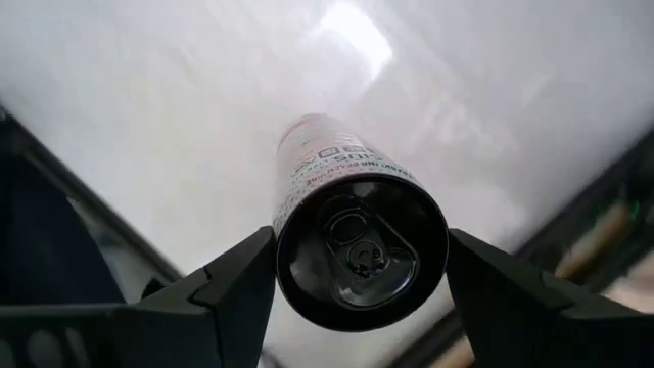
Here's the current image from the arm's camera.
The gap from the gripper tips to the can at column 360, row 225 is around 15 millimetres.
